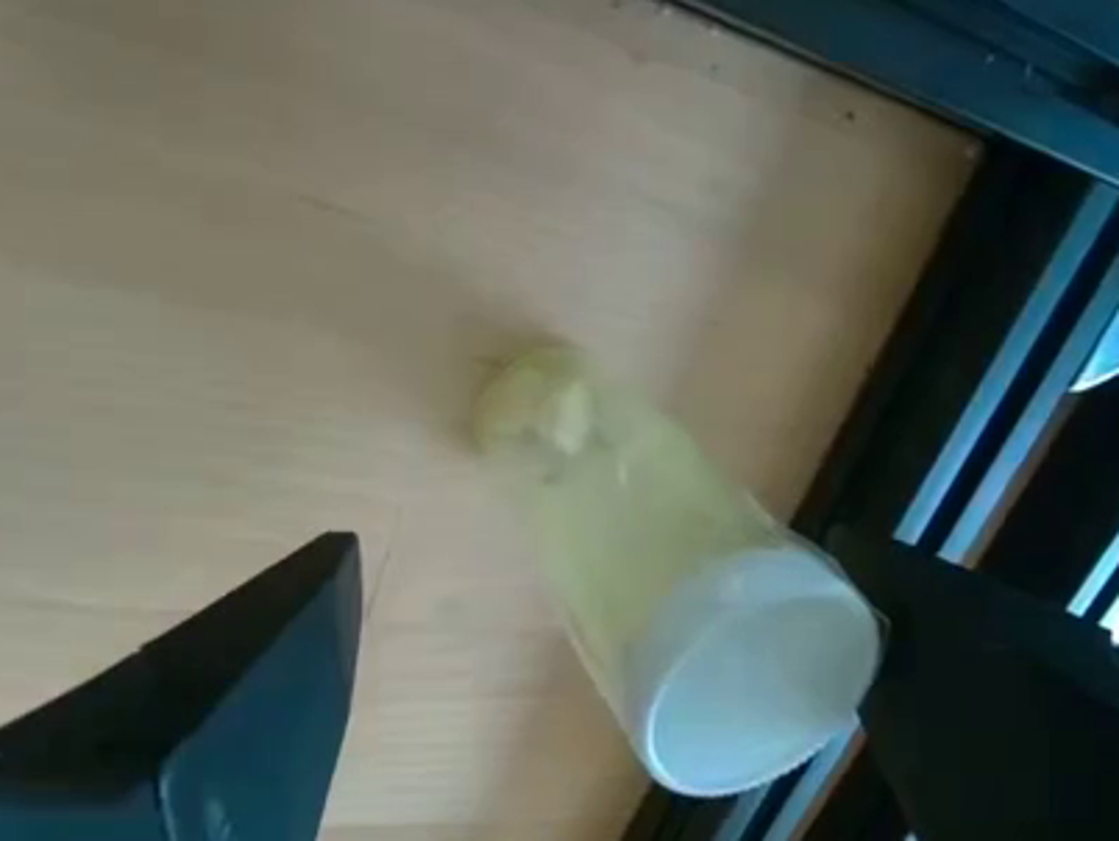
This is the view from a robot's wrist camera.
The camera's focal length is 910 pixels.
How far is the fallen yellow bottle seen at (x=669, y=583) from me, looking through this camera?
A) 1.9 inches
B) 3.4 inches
B
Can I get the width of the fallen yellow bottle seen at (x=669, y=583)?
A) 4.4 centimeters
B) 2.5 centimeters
B
